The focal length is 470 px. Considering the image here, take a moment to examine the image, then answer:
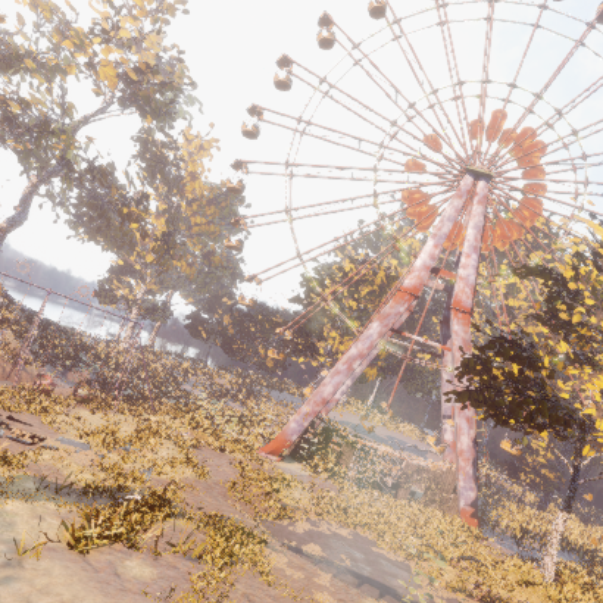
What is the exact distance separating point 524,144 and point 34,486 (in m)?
42.1

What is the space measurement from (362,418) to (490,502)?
824 inches

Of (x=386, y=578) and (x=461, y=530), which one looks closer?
(x=386, y=578)

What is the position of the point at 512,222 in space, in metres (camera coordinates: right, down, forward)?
(18.50, -6.61, 40.89)

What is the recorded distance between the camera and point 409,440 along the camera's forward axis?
239 feet

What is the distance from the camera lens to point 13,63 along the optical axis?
121 ft

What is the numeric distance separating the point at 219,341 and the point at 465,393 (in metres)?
47.0

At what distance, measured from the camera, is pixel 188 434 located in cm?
2965

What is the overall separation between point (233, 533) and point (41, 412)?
14436 millimetres

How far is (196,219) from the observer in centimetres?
6433

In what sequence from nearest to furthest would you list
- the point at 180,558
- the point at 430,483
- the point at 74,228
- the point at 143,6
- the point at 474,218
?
the point at 180,558
the point at 430,483
the point at 474,218
the point at 143,6
the point at 74,228

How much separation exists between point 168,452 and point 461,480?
2054 cm

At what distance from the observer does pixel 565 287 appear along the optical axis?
25075 mm

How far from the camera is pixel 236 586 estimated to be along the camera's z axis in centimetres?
1262

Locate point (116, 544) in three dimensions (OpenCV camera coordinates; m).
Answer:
(-5.08, 6.81, 12.73)

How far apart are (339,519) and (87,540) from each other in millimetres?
16226

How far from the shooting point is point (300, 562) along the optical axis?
15.9 meters

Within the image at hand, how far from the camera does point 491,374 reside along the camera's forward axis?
24.8 metres

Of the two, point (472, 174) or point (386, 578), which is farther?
point (472, 174)

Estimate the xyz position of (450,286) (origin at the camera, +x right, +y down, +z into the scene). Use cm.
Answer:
(1347, -114, 4173)

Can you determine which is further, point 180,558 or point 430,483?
point 430,483

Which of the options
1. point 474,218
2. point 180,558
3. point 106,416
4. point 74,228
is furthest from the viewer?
point 74,228

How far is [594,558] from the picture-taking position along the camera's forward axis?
34747 mm
